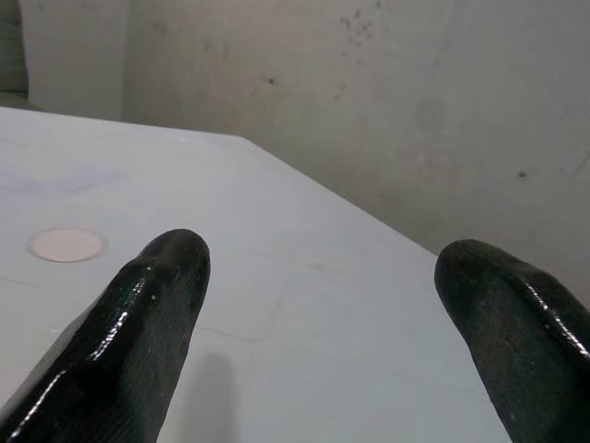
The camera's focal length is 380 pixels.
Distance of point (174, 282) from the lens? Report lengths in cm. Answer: 7.5 cm
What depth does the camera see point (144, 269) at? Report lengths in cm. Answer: 7.3 cm
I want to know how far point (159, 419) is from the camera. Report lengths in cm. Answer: 7.4 cm
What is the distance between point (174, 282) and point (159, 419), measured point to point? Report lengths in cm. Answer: 2.8 cm
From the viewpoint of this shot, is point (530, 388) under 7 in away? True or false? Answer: true
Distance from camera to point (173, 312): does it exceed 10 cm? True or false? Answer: false
